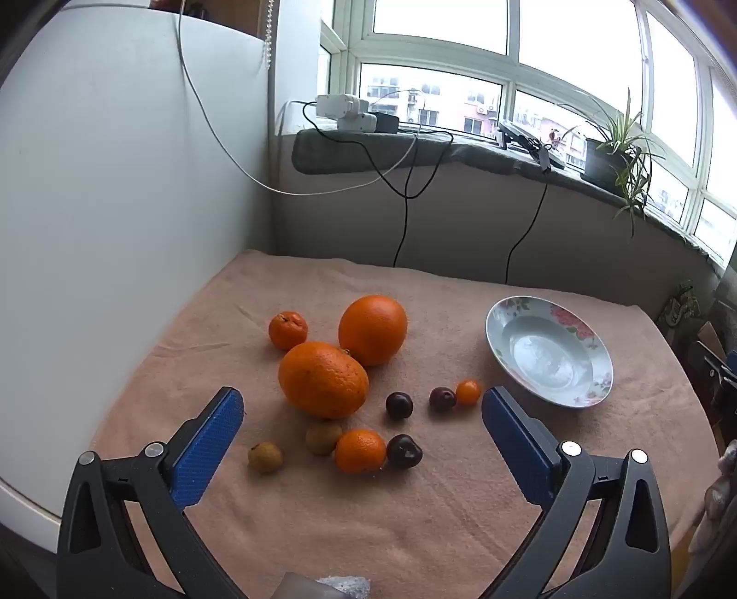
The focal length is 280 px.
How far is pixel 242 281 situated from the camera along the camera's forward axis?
15.10 inches

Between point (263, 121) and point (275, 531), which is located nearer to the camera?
point (275, 531)

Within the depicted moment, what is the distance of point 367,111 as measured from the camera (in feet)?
1.532

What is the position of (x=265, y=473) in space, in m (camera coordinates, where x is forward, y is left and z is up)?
(0.182, 0.075, -0.129)

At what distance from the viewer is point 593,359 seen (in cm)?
26.3

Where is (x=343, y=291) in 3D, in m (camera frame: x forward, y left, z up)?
(0.376, 0.026, 0.019)

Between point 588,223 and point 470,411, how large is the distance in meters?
0.530

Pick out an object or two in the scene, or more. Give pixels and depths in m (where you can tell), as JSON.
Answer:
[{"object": "flowered plate", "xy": [548, 350], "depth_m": 0.297}, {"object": "tiny orange fruit", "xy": [469, 392], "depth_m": 0.238}, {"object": "white wall panel", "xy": [115, 231]}, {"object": "small mandarin", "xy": [288, 330], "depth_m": 0.281}]

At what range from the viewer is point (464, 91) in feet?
3.064

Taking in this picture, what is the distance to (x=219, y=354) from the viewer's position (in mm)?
277

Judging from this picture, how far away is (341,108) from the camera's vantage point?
17.47 inches

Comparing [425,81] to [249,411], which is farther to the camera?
[425,81]

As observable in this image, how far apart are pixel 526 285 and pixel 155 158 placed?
69.2cm

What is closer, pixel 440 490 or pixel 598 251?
pixel 440 490

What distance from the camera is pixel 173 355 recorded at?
26.4cm

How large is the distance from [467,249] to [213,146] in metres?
0.487

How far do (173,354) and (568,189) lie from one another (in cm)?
71.6

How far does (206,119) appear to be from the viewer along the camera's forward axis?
264mm
